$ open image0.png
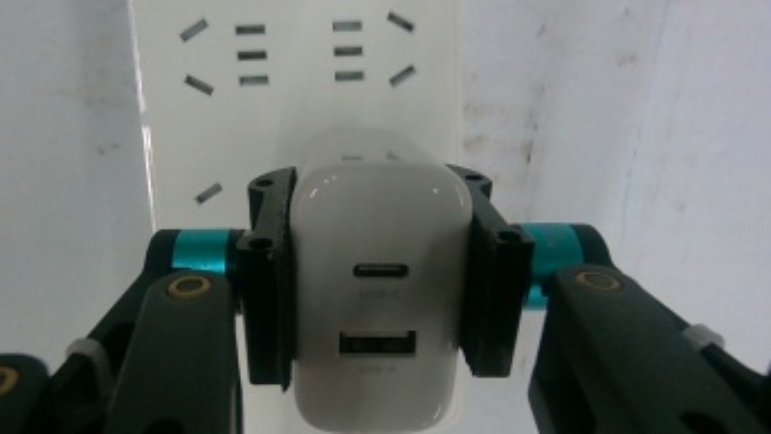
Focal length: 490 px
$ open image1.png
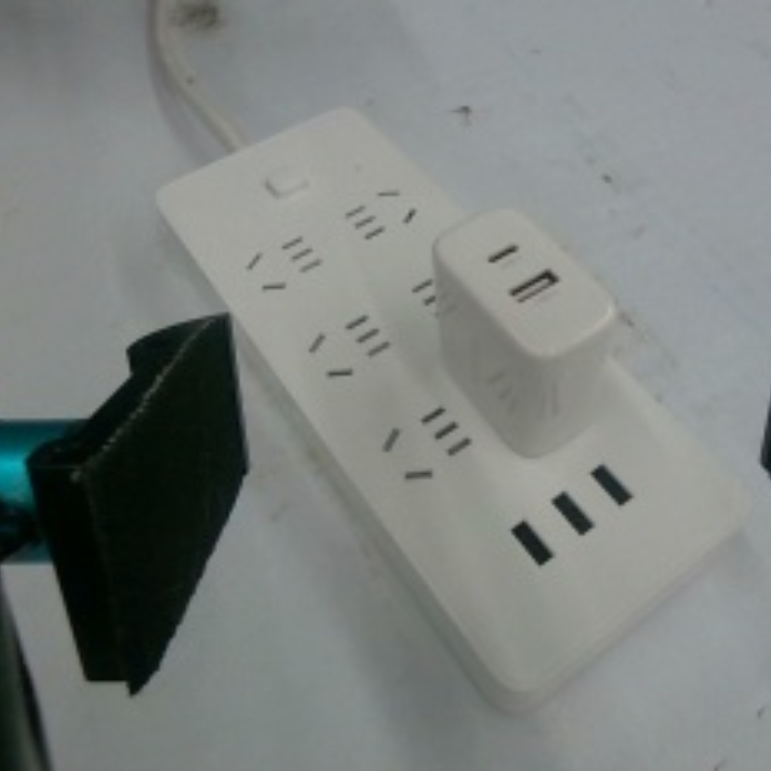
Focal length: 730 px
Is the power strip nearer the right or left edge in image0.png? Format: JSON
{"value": "left"}
